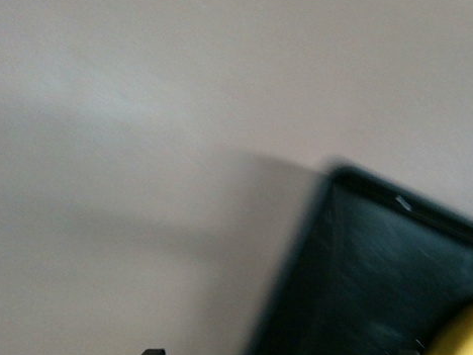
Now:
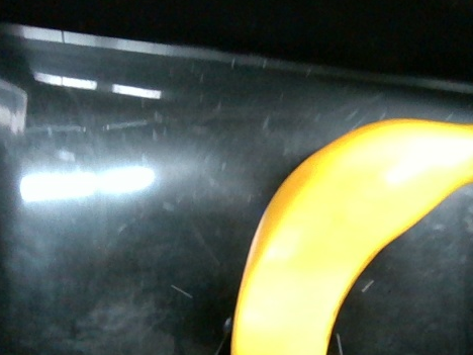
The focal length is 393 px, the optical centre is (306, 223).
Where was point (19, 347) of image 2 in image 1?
[331, 332]
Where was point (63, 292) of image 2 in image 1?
[358, 315]
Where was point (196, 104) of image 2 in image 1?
[443, 254]
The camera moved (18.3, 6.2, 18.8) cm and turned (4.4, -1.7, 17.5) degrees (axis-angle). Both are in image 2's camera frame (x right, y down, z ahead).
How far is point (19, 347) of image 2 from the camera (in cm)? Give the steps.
Same point in image 1: (331, 332)
Lens distortion: small
Corrected for the turn = (331, 332) rotated by (-4.4, 1.7, -17.5) degrees = (380, 350)
Shift in x = 380 - 19 = 361 px
Pixels from centre = 380 - 306 = 74 px
Depth = (focal length × move right - pixels from centre × move ahead) / shift = (393 × 18.3 - 74 × 18.8) / 361 = (7191.9 - 1391.2) / 361 = 5800.7 / 361 = 16.1 cm
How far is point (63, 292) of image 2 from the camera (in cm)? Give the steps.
Same point in image 1: (358, 315)
Lens distortion: small
Corrected for the turn = (358, 315) rotated by (-4.4, 1.7, -17.5) degrees = (401, 325)
Shift in x = 401 - 63 = 338 px
Pixels from centre = 401 - 306 = 95 px
Depth = (focal length × move right - pixels from centre × move ahead) / shift = (393 × 18.3 - 95 × 18.8) / 338 = (7191.9 - 1786) / 338 = 5405.9 / 338 = 16.0 cm
